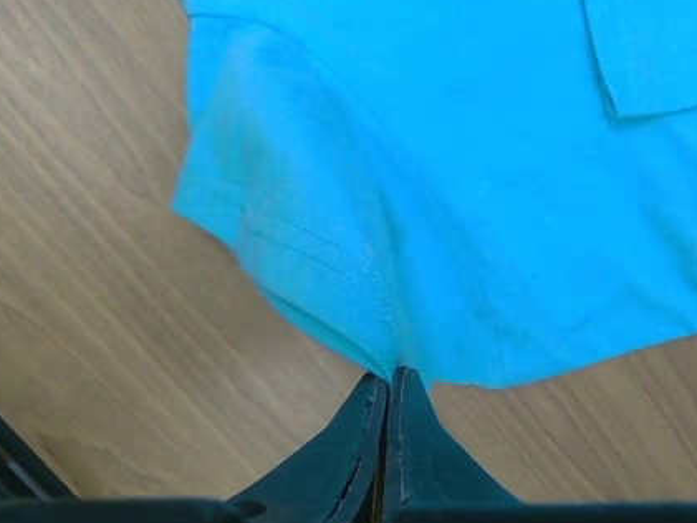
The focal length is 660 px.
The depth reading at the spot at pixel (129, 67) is 275 millimeters.
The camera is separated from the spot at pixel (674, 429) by 292 millimeters.
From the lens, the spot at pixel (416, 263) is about 278 millimeters away.
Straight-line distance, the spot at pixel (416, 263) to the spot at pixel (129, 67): 140 millimeters.
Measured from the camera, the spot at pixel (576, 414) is 291 millimeters away.
